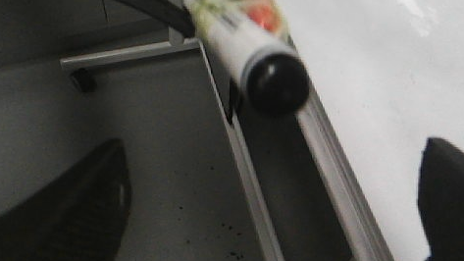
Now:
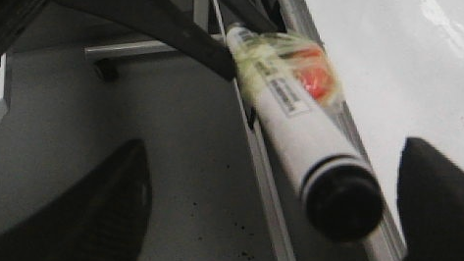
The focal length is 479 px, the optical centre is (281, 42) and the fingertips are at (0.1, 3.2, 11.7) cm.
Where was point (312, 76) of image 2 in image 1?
[259, 14]
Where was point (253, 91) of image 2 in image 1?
[206, 27]
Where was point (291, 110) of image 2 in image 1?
[235, 29]
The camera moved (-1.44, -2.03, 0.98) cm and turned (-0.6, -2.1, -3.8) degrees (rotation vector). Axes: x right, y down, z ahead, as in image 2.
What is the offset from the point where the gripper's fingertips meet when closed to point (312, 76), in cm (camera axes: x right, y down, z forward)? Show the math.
In image 1: (259, 14)
Lens distortion: small
With the camera's turn undone = (259, 14) rotated by (0.6, 2.1, 3.8) degrees = (279, 8)
Disparity in y = 8 - 76 = -68 px
Pixels from centre = 8 - 42 = -34 px
Depth = (focal length · move down - pixels from centre · move ahead) / disparity = (479 · (-2.03) - (-34) · 0.98) / (-68) = (-972.37 - (-33.32)) / (-68) = -939.05 / (-68) = 13.8 cm
Right of the camera = (x - centre x) · depth / focal length = (312 - 281) · 13.8 / 479 = 0.9 cm
Down from the camera = (y - centre y) · depth / focal length = (76 - 42) · 13.8 / 479 = 1.0 cm
From the fingertips = (right, down, depth) - fingertips = (0.9, 1.0, 13.8) - (0.1, 3.2, 11.7) = (0.8, -2.2, 2.1) cm
Between the fingers? no
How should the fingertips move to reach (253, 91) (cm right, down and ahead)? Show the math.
In image 1: (206, 27)
Lens distortion: small
With the camera's turn undone = (206, 27) rotated by (0.6, 2.1, 3.8) degrees = (225, 18)
Disparity in y = 18 - 91 = -73 px
Pixels from centre = 18 - 42 = -24 px
Depth = (focal length · move down - pixels from centre · move ahead) / disparity = (479 · (-2.03) - (-24) · 0.98) / (-73) = (-972.37 - (-23.52)) / (-73) = -948.85 / (-73) = 13.0 cm
Right of the camera = (x - centre x) · depth / focal length = (253 - 281) · 13.0 / 479 = -0.8 cm
Down from the camera = (y - centre y) · depth / focal length = (91 - 42) · 13.0 / 479 = 1.3 cm
From the fingertips = (right, down, depth) - fingertips = (-0.8, 1.3, 13.0) - (0.1, 3.2, 11.7) = (-0.9, -1.9, 1.3) cm
Between the fingers? no
